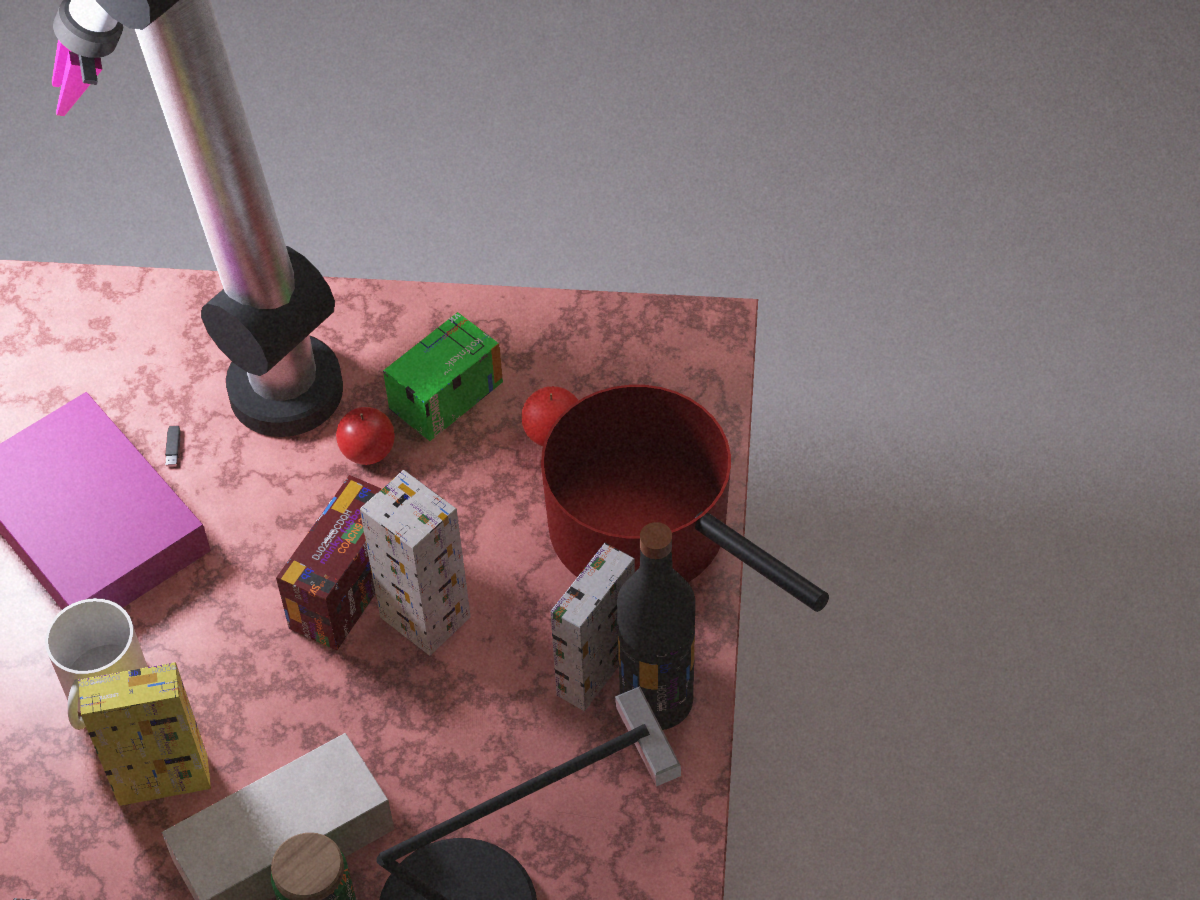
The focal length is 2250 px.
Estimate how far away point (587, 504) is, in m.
2.473
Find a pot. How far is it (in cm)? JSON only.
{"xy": [647, 478], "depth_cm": 249.2}
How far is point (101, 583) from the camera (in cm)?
236.9
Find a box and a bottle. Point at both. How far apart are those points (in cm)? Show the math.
Box: at (274, 814), depth ≈ 219.1 cm
Bottle: at (657, 630), depth ≈ 215.7 cm
Offset in the image plane ≈ 41.3 cm
Depth offset = 219.1 - 215.7 = 3.4 cm
Straight-line distance = sqrt(offset in the image plane^2 + depth offset^2) = sqrt(41.3^2 + 3.4^2) = 41.4 cm
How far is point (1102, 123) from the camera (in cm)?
374.2
